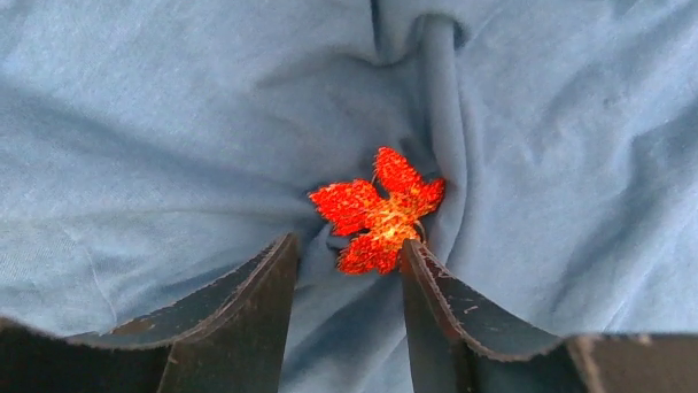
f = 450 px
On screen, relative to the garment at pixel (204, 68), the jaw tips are lower.
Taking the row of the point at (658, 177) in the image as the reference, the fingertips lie below it.
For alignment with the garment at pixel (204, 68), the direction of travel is left.
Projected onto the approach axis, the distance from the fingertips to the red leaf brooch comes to 1.0 cm.
